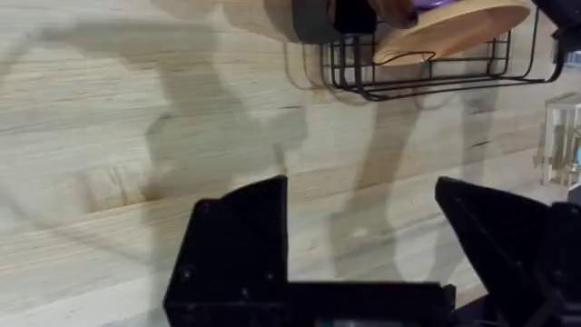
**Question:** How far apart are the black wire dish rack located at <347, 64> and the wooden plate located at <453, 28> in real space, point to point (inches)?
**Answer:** approx. 5.5 inches

